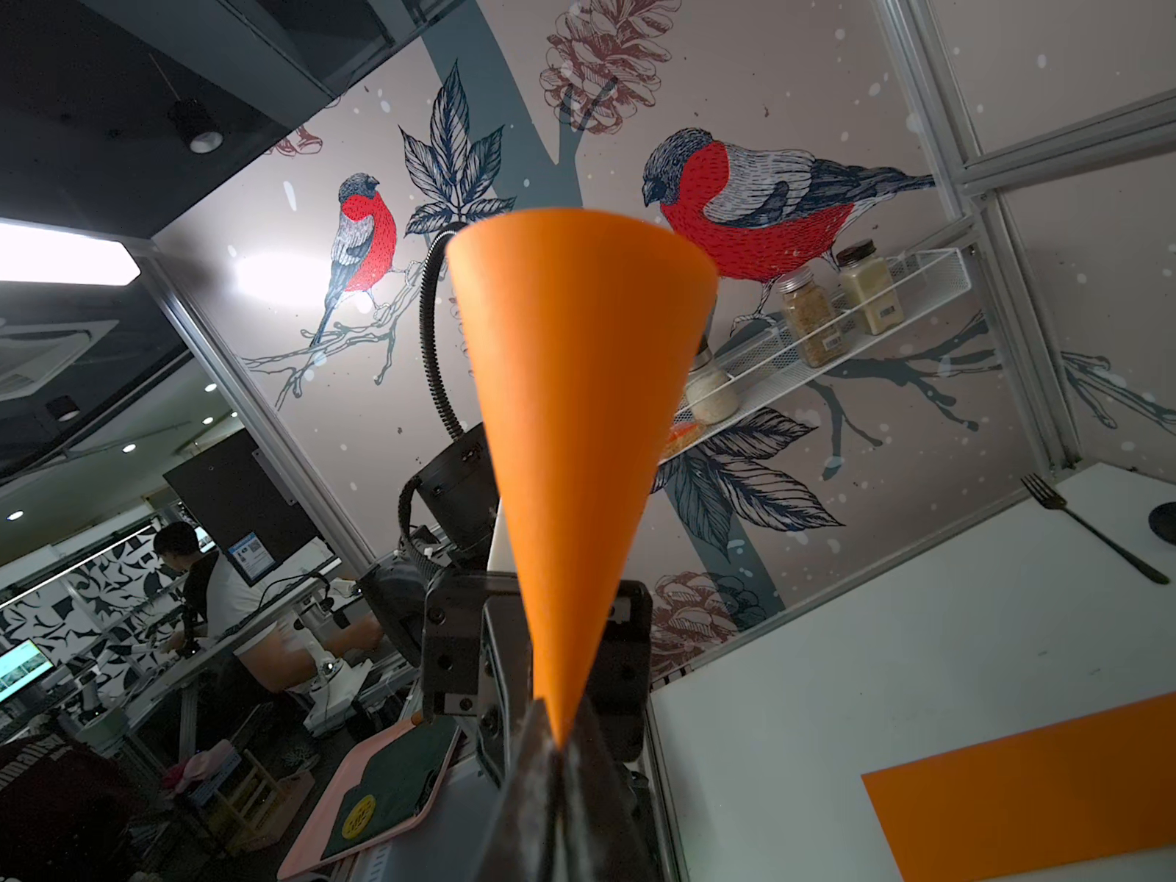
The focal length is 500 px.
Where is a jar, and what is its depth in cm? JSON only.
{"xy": [866, 277], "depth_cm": 61.4}
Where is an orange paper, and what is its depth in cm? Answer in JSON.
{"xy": [1126, 779], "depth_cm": 41.3}
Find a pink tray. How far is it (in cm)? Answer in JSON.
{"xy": [323, 816], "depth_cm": 97.4}
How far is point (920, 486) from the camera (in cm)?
78.8
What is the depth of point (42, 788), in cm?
188.6
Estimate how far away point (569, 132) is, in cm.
68.7
